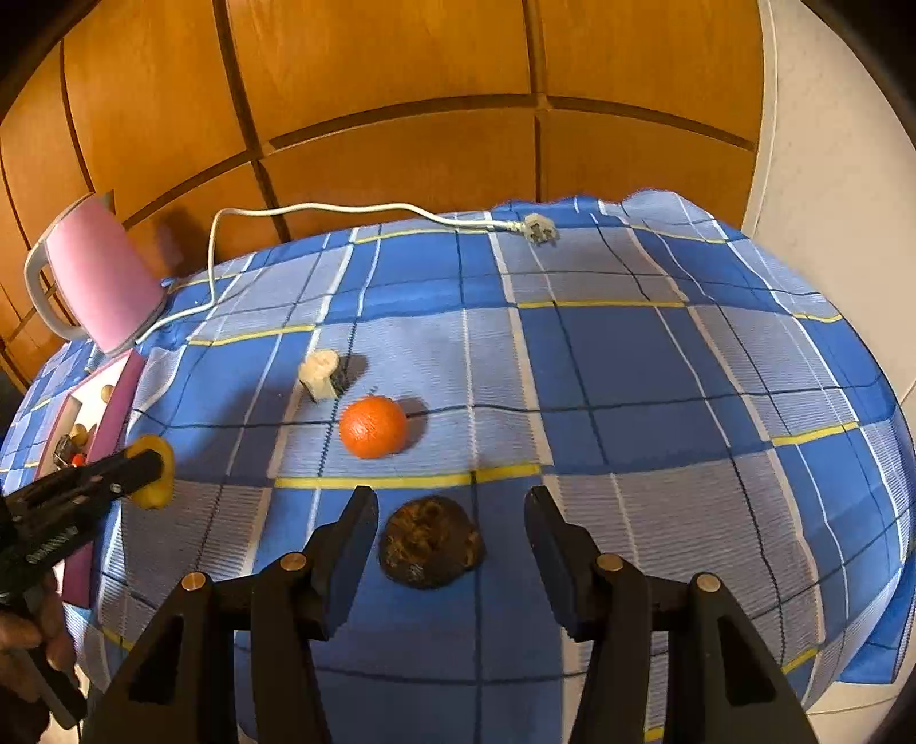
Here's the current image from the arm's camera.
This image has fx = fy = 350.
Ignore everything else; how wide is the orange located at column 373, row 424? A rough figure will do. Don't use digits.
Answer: thirty-nine millimetres
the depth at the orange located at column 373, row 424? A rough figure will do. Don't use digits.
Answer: one hundred eighty-five millimetres
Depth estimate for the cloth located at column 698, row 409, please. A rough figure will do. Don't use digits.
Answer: one hundred ninety-nine millimetres
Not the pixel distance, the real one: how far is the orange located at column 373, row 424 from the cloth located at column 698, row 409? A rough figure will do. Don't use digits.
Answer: two hundred twelve millimetres
